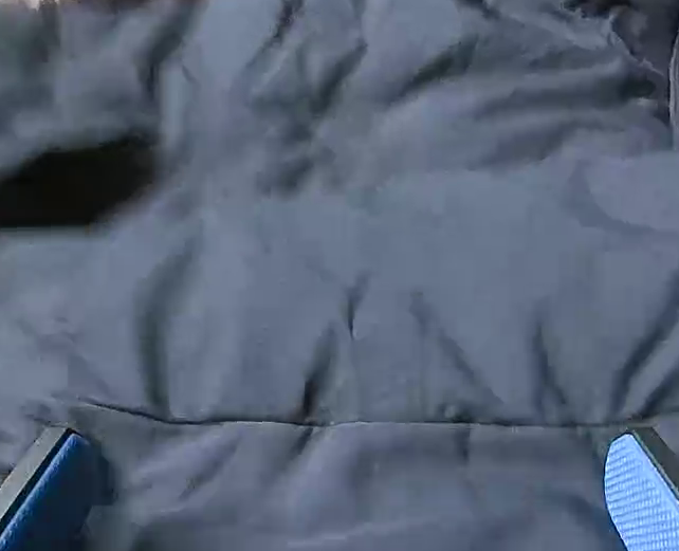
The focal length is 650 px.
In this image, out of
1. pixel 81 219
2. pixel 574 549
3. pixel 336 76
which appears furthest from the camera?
pixel 336 76

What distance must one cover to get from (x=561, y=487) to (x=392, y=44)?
21.8 cm

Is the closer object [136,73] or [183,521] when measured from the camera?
[183,521]

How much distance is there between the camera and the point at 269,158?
24.5cm

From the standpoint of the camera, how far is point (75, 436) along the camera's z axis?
105 mm

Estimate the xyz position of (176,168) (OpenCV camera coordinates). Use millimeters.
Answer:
(-64, -41, 245)

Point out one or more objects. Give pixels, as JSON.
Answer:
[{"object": "dark navy puffer jacket", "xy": [444, 260]}]

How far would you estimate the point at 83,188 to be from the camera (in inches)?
8.79

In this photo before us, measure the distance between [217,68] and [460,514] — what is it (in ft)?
0.773

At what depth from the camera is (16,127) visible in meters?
0.234

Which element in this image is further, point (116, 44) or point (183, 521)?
point (116, 44)

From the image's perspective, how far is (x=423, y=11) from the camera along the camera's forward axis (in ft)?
0.929

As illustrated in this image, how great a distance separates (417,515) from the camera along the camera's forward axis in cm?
10.8

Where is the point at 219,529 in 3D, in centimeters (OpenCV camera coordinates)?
(-2.2, 4.6, 11.0)

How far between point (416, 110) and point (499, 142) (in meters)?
0.038

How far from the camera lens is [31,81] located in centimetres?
26.1

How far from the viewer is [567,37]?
27.1cm
